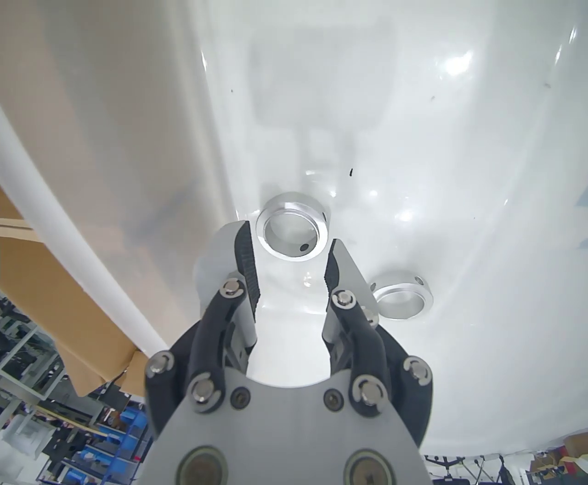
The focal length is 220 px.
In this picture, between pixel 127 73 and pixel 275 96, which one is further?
pixel 275 96

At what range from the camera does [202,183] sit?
14.4 cm

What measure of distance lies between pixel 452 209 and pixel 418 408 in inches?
4.73

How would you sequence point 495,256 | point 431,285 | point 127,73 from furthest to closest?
point 431,285 > point 495,256 > point 127,73

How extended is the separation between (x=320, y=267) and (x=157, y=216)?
12.3 cm

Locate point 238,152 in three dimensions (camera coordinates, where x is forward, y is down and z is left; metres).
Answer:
(0.134, -0.057, 0.029)

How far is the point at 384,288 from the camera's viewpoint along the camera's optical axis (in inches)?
6.58

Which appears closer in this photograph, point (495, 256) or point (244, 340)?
point (244, 340)

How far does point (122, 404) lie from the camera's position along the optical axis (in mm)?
2770

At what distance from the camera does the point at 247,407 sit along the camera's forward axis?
5.7 cm

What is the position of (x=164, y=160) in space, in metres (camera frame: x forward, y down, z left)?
(0.107, -0.042, 0.061)

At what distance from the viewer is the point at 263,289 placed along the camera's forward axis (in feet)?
0.690

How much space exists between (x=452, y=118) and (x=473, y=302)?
0.154m

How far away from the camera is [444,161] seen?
0.119m

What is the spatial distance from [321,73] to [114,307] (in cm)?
13.9

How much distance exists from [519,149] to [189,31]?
0.588 ft

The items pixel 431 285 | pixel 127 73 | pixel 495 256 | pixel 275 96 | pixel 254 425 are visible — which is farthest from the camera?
pixel 431 285

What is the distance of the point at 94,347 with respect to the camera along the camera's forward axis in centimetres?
30.1

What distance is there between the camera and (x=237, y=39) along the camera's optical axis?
10.0cm

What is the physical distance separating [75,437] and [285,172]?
501.5 centimetres

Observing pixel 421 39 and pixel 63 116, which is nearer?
pixel 63 116

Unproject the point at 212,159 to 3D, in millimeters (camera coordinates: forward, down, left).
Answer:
(138, -55, 47)

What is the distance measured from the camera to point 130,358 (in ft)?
1.173
